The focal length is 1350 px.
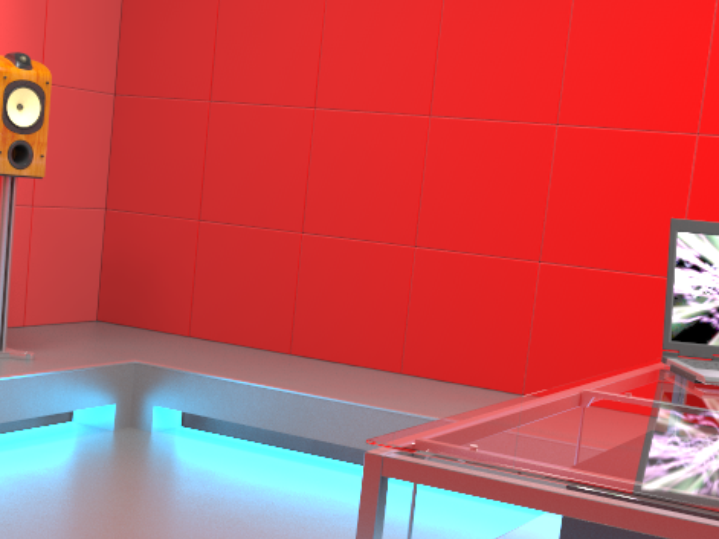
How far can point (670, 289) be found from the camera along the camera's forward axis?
8.91ft

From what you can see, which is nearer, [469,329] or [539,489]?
[539,489]

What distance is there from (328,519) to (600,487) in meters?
2.52

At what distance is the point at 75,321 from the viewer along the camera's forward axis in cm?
585

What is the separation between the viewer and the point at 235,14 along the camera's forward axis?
5643mm

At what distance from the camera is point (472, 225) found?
17.0 ft

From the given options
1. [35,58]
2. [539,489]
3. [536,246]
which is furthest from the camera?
[35,58]

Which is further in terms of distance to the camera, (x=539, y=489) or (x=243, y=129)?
(x=243, y=129)

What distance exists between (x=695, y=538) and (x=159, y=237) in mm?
4571

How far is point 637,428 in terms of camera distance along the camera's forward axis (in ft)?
6.27

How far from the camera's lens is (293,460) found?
4698mm

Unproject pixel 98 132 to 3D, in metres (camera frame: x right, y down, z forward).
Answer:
(-1.13, -0.60, 5.85)

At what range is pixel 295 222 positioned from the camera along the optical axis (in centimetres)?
553

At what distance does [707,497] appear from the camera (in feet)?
4.92

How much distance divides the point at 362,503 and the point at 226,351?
3865mm

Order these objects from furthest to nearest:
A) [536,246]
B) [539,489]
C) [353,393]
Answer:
[536,246], [353,393], [539,489]

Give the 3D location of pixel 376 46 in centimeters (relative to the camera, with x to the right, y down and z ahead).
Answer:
(6, -86, 536)

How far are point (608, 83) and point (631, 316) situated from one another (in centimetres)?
83

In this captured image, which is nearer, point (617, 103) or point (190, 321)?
point (617, 103)

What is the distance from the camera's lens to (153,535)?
3.55 m

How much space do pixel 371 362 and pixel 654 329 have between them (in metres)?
1.11

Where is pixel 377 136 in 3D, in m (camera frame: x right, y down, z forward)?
(0.07, -0.52, 5.37)

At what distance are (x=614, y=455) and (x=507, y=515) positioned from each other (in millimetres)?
2622
